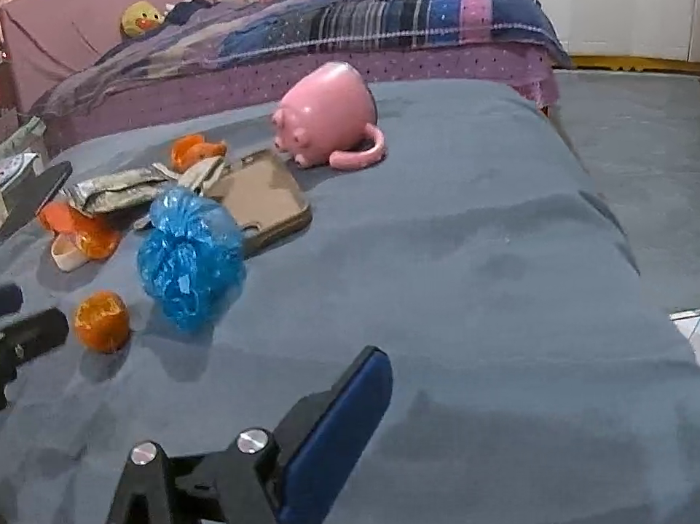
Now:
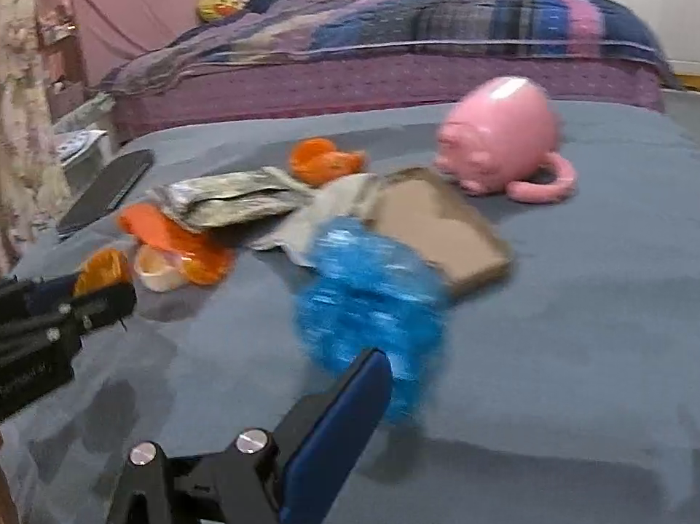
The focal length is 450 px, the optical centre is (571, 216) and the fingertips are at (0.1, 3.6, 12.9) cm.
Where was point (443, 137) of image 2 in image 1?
[275, 120]
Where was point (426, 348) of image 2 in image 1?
[221, 279]
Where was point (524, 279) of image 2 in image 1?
[317, 228]
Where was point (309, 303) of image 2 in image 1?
[143, 249]
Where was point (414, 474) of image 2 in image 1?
[202, 377]
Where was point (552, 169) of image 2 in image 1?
[369, 140]
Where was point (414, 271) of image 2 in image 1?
[216, 219]
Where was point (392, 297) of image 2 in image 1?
[197, 239]
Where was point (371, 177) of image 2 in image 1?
[220, 159]
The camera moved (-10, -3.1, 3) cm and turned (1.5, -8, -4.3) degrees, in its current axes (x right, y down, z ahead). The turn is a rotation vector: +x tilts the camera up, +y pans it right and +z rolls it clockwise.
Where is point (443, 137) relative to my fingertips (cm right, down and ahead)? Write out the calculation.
In image 1: (275, 120)
Lens distortion: too large to triangulate
Estimated depth ~ 30.0 cm
Right of the camera ~ -8.8 cm
Down from the camera ~ -5.4 cm
Offset = (right, down, depth) - fingertips = (-8.8, -5.4, 30.0) - (0.1, 3.6, 12.9) = (-8.9, -9.0, 17.1) cm
Would closing now pinch that exact spot? no
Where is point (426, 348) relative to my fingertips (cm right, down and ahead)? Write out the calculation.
In image 1: (221, 279)
Lens distortion: too large to triangulate
Estimated depth ~ 17.9 cm
Right of the camera ~ -6.2 cm
Down from the camera ~ 5.6 cm
Offset = (right, down, depth) - fingertips = (-6.2, 5.6, 17.9) - (0.1, 3.6, 12.9) = (-6.3, 2.0, 5.0) cm
Would closing now pinch that exact spot? no
